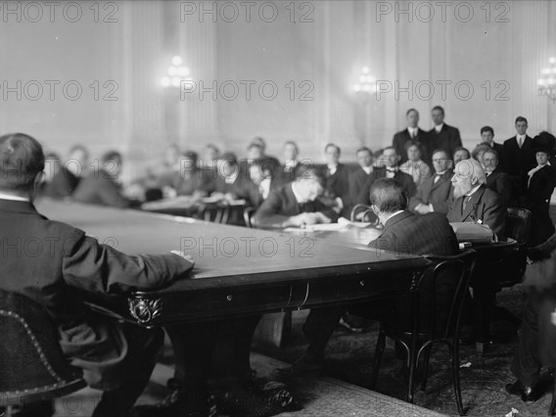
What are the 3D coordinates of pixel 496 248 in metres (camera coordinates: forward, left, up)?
(4.00, -1.13, -0.20)

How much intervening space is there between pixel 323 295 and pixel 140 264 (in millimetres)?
818

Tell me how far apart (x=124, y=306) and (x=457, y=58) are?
2377 millimetres

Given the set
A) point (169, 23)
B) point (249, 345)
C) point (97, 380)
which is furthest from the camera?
point (169, 23)

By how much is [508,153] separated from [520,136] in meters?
0.13

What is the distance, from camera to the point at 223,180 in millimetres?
8561

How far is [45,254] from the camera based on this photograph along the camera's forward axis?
111 inches

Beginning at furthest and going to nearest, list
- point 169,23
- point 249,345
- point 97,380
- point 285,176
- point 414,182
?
point 169,23
point 285,176
point 414,182
point 249,345
point 97,380

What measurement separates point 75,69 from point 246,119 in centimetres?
204

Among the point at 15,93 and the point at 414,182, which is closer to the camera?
the point at 414,182

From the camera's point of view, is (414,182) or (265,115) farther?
(265,115)

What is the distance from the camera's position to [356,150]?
5384mm

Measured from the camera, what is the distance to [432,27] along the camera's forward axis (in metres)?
4.37

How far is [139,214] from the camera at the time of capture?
629 centimetres

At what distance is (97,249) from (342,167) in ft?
10.0

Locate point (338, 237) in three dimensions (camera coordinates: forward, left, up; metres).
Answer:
(4.68, -0.36, -0.17)

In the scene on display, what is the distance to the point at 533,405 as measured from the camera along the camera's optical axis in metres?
3.54

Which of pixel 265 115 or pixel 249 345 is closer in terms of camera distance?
pixel 249 345

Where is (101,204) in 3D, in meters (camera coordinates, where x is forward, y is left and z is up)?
(7.66, 1.75, 0.04)

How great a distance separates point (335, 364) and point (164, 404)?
1219 millimetres

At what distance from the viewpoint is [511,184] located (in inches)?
161

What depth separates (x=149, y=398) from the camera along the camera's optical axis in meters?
3.86

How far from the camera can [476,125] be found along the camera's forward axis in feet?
13.8
